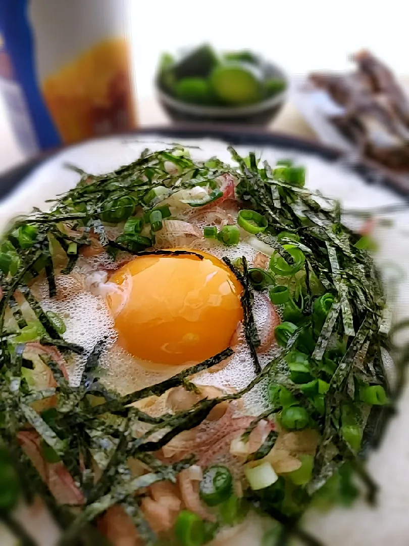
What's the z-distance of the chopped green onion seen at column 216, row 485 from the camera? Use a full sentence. From where the picture was taken, the chopped green onion seen at column 216, row 485 is about 21.0 cm away.
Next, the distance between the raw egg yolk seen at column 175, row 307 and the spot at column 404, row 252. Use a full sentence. The segment joining the raw egg yolk seen at column 175, row 307 and the spot at column 404, row 252 has a length of 7.8 cm.
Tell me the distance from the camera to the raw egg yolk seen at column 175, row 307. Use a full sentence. The raw egg yolk seen at column 175, row 307 is at a depth of 24.0 cm.
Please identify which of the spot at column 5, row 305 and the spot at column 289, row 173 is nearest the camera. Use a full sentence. Of the spot at column 289, row 173 and the spot at column 5, row 305, the one nearer the lens is the spot at column 5, row 305.
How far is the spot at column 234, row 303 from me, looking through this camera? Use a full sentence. The scene depth at the spot at column 234, row 303 is 24.2 cm.
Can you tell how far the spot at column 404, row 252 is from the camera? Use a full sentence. Relative to the camera, the spot at column 404, row 252 sits at a depth of 26.4 cm.
